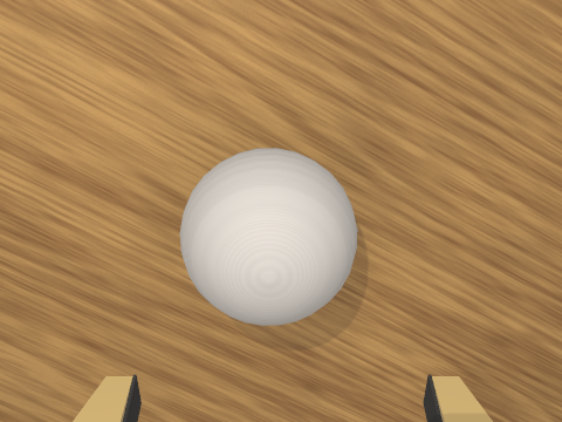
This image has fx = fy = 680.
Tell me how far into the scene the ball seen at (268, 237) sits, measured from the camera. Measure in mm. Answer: 224 millimeters.
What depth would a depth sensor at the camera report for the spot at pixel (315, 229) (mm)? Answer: 228 millimeters.
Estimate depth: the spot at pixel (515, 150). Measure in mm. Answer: 281 millimeters.
